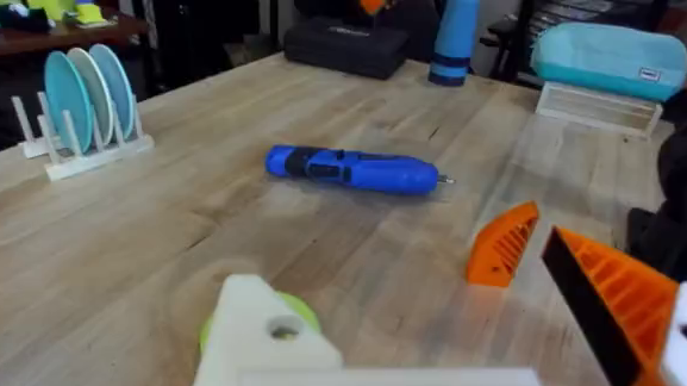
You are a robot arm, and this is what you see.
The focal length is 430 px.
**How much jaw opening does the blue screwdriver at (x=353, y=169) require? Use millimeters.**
43 mm wide.

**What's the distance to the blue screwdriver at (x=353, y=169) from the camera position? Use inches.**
The blue screwdriver at (x=353, y=169) sits about 19.7 in away.

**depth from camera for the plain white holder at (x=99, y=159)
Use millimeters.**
Around 521 mm.

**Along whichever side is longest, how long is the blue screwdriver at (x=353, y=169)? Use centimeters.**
Around 23.4 cm long.

